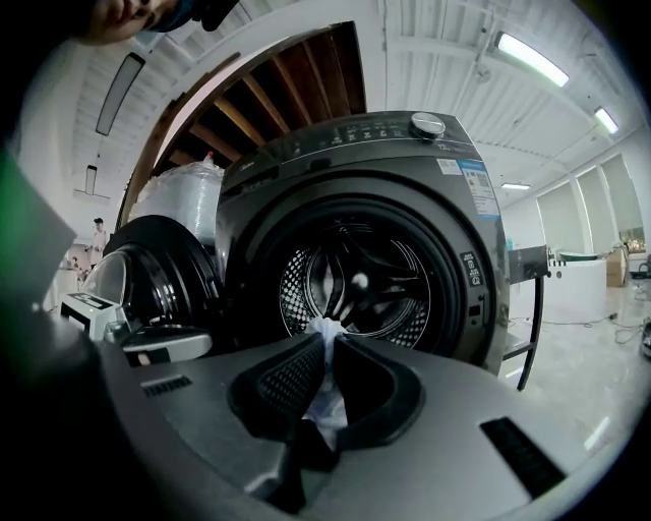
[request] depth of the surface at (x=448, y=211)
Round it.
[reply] 19 cm
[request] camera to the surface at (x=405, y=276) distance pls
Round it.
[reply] 63 cm
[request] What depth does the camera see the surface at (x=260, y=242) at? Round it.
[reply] 28 cm
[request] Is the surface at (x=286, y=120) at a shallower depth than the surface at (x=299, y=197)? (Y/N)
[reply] N
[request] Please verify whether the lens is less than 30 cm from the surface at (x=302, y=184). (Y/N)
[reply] Y
